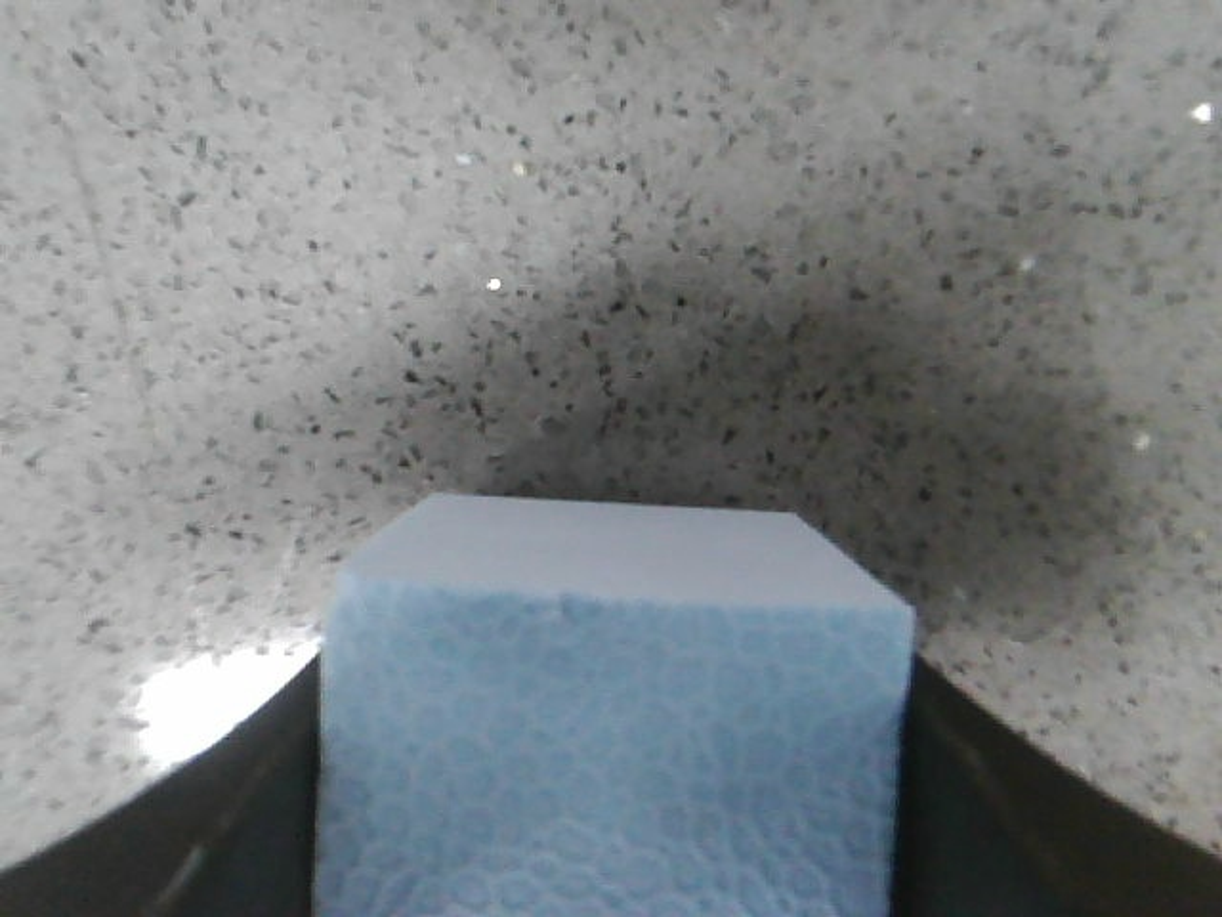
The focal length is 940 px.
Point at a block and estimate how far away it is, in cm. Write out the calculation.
Location: (600, 707)
Edge pixels: (321, 703), (899, 722)
Apparent size = sqrt((899 - 321)**2 + (722 - 703)**2) = 578 px
Physical size ~ 5.8 cm
Distance from the camera = focal length * physical size / apparent size = 940 * 5.8 / 578 = 9.4 cm
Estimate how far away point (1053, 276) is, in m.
0.16
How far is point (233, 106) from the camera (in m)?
0.15
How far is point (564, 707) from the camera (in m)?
0.09
